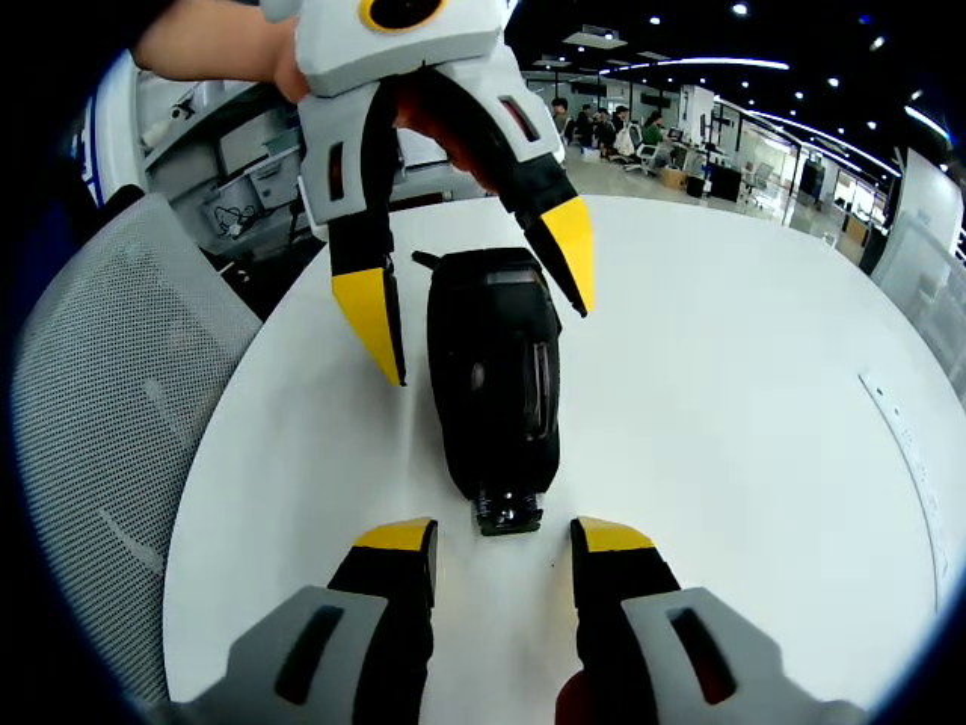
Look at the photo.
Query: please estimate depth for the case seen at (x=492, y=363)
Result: About 101 millimetres from the camera.
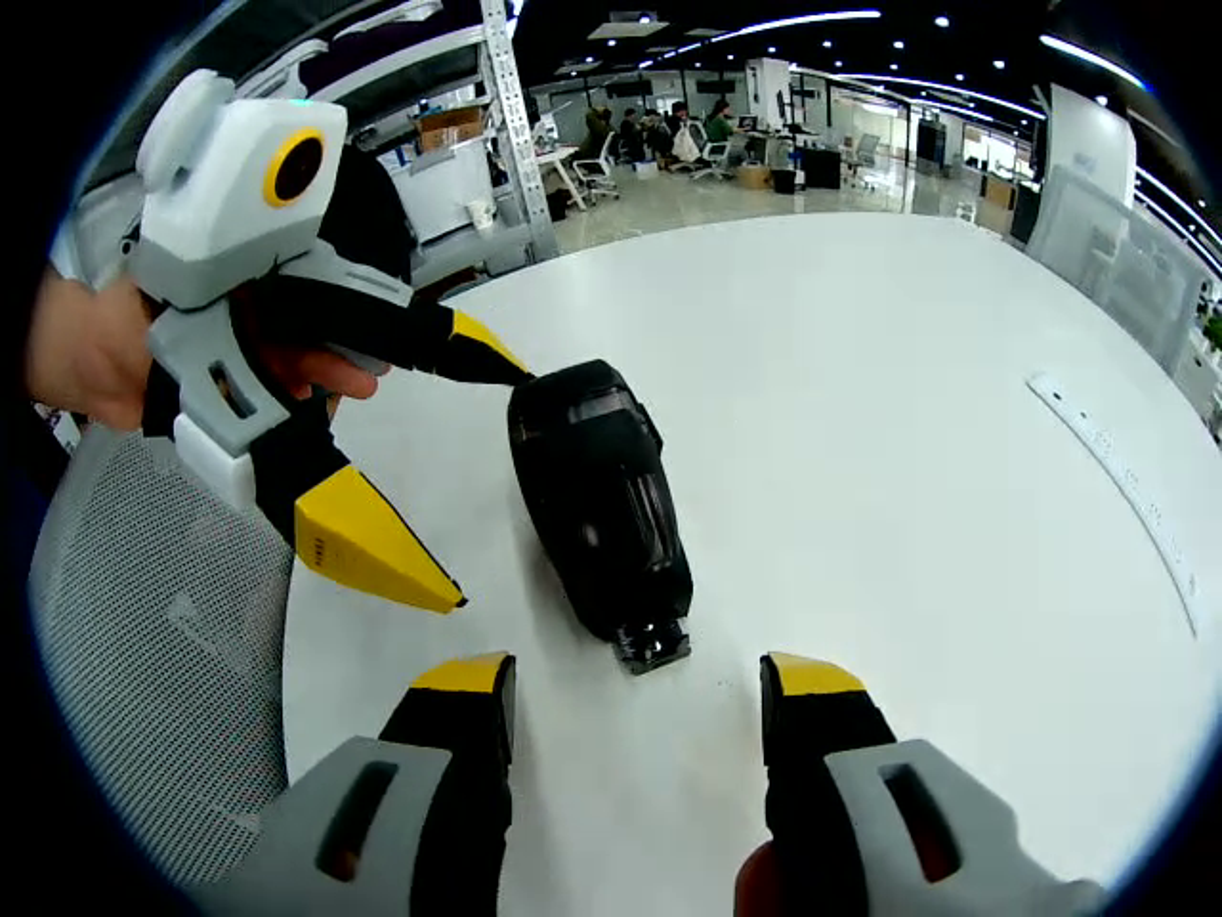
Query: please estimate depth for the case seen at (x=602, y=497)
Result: About 120 millimetres from the camera.
